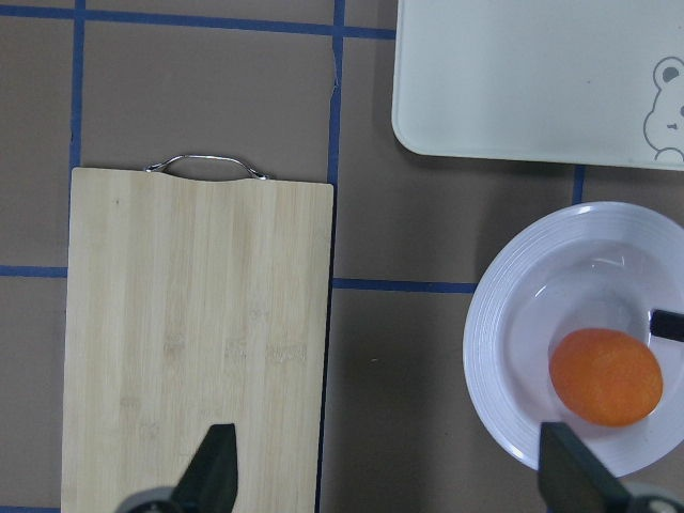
how far the surface at [493, 16] from the surface at [404, 126]
A. 27.1 cm
B. 6.6 cm
C. 13.3 cm
D. 3.2 cm
Answer:
C
How far off is the surface at [506, 128] from the surface at [350, 247]?
A. 36.0 cm
B. 9.9 cm
C. 18.8 cm
Answer:
C
Under 90 cm from the camera, the surface at [350, 247]?
A. No
B. Yes
Answer:
B
Compute the depth of the surface at [404, 126] in camera coordinates.
A. 21.6 cm
B. 47.1 cm
Answer:
B
how far away is the surface at [356, 98] from the surface at [466, 409]
A. 32.3 cm
B. 66.9 cm
Answer:
A
